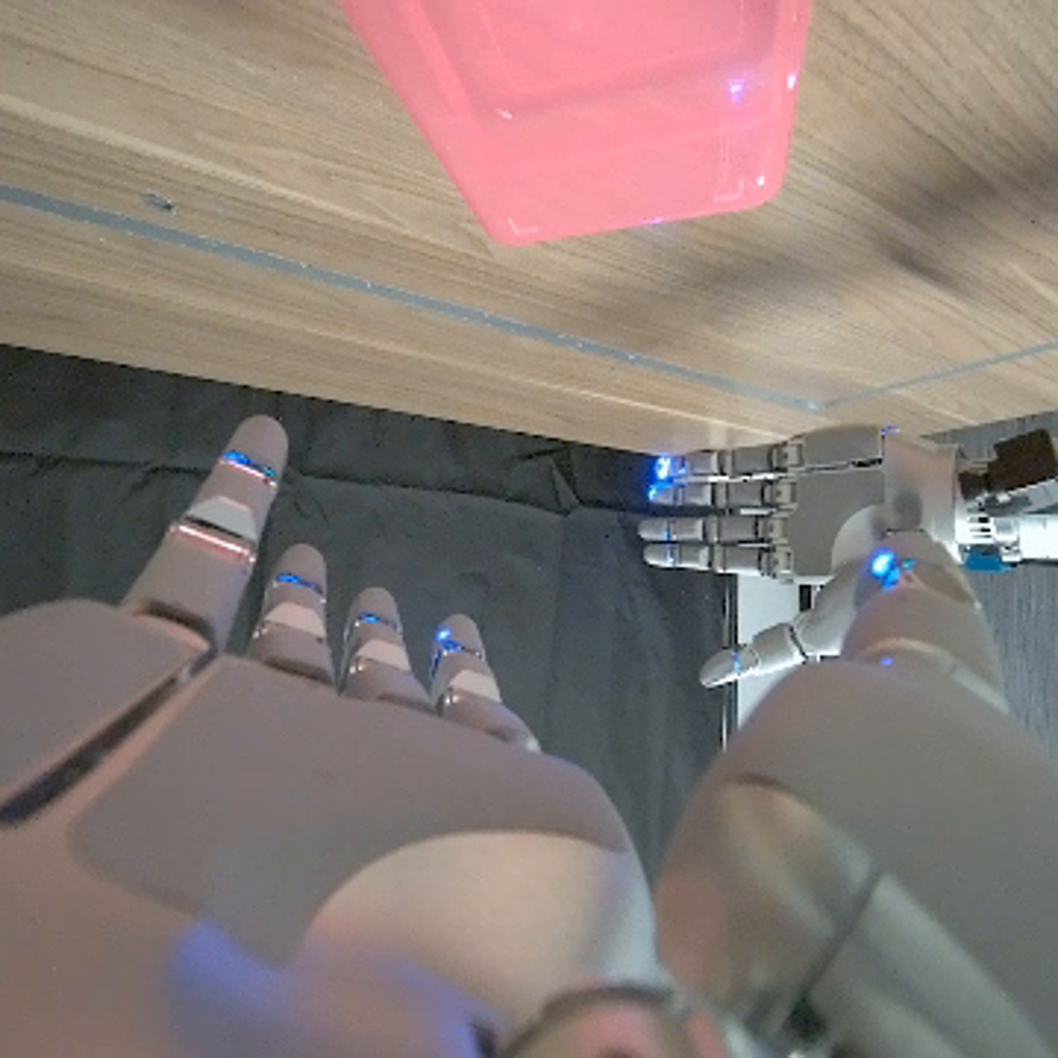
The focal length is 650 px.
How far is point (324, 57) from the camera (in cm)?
25.1
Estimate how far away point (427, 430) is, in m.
0.813
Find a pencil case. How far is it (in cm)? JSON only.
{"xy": [586, 110], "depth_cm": 26.8}
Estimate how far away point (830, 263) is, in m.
0.396
